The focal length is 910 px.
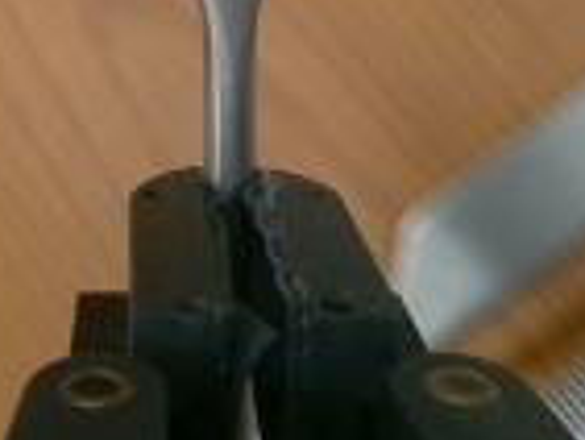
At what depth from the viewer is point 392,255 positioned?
0.174 metres

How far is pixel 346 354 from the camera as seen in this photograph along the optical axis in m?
0.074

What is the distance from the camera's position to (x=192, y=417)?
2.96 inches

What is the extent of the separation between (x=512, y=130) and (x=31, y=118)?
0.100 meters

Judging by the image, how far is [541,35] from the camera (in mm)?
169

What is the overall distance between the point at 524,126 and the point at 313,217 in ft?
0.299

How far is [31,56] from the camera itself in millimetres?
193

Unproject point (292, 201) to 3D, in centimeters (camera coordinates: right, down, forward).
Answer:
(0.0, -0.2, 9.2)

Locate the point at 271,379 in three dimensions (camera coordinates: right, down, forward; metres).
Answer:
(-0.002, 0.014, 0.080)

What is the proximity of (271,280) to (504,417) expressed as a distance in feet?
0.080

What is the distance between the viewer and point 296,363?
0.245 feet

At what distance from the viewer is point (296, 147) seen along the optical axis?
0.589 ft

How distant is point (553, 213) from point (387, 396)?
0.338 feet

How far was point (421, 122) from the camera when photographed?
0.571 ft

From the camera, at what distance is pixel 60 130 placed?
0.629ft

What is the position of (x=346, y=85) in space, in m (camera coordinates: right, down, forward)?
(0.010, -0.026, 0.177)

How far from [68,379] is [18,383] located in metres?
0.140

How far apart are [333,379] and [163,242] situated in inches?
0.81
